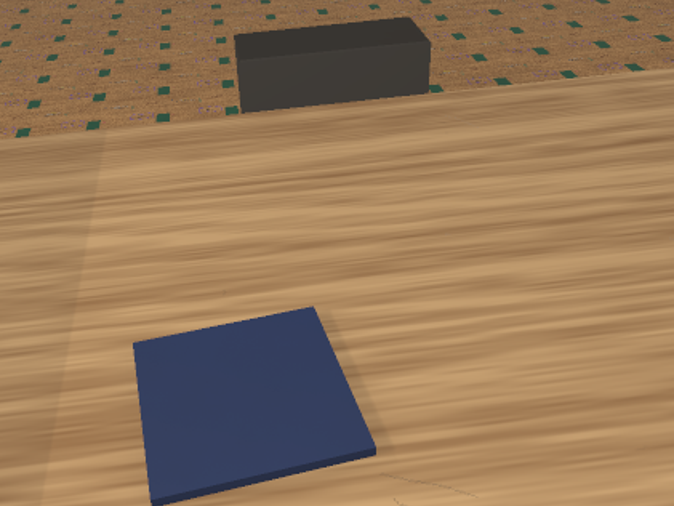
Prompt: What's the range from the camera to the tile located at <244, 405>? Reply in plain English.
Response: From the viewpoint of this photo, the tile located at <244, 405> is 11.8 inches away.

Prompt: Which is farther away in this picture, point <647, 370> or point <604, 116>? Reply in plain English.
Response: As for point <647, 370> and point <604, 116>, the farther away is point <604, 116>.

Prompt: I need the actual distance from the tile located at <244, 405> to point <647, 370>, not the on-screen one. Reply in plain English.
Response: A straight line from the tile located at <244, 405> to point <647, 370> would be 6.5 inches long.

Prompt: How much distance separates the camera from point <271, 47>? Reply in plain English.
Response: Point <271, 47> sits 72.2 inches from the camera.

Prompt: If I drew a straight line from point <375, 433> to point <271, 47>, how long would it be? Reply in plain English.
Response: Going straight from point <375, 433> to point <271, 47> covers 65.1 inches.

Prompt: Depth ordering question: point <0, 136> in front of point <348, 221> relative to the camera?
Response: Nope.

